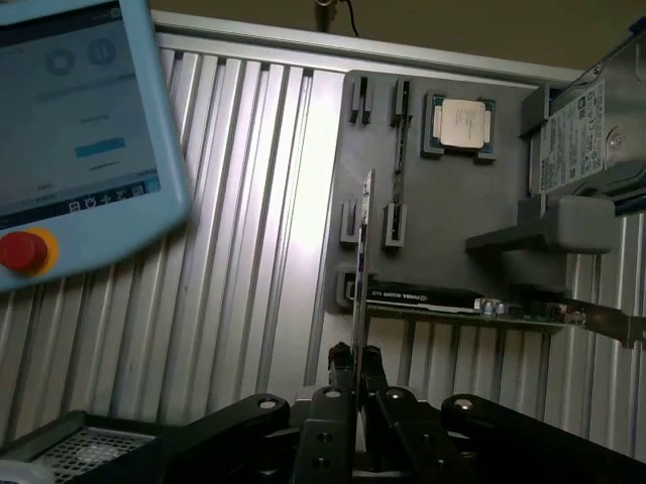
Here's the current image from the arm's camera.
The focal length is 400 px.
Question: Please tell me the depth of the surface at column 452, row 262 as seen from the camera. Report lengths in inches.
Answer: About 13.3 in.

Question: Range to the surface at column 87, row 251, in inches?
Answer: Looks like 12.0 in.

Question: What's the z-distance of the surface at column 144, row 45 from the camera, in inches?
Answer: It's roughly 12.4 in from the lens.

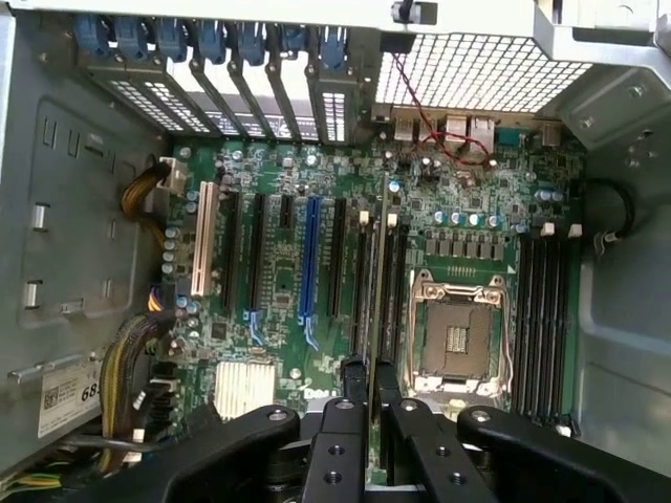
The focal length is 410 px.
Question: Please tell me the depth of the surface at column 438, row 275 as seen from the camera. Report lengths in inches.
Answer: About 12.4 in.

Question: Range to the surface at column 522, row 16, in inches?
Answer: Looks like 6.7 in.

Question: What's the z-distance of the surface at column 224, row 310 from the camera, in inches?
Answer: It's roughly 12.5 in from the lens.

